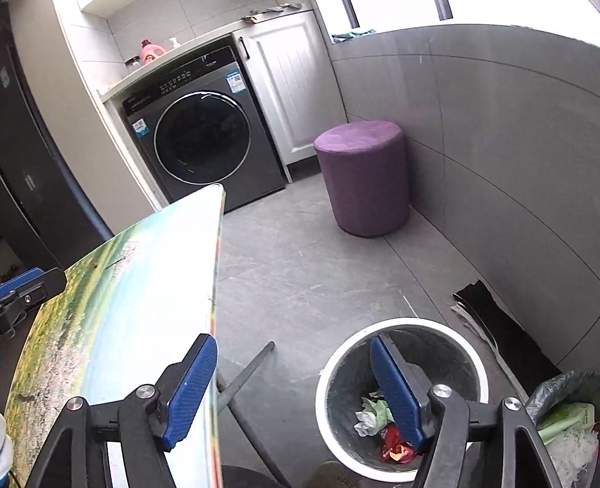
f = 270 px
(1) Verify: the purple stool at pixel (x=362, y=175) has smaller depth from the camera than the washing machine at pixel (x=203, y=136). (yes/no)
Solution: Yes.
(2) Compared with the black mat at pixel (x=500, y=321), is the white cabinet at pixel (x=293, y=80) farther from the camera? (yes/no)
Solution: Yes.
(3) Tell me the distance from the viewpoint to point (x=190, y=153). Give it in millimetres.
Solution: About 1192 millimetres.
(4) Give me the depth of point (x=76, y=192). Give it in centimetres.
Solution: 103.9 centimetres or so.
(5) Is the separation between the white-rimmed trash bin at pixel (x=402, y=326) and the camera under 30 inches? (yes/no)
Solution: Yes.
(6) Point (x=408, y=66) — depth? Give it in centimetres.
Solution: That's 61.1 centimetres.
